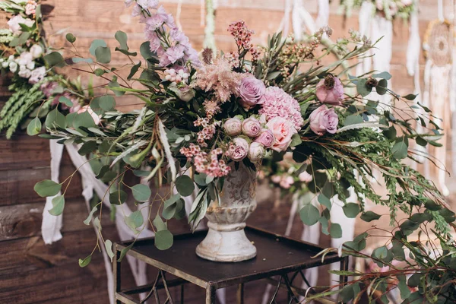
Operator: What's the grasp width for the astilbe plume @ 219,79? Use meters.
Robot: 0.091
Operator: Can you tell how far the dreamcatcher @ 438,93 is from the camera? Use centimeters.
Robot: 266.4
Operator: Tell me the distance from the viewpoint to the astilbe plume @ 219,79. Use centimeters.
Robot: 158.8
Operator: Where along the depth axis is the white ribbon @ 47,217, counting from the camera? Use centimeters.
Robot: 193.0
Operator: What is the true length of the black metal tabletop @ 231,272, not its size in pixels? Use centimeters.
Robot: 52.2
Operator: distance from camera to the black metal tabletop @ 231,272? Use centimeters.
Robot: 166.3
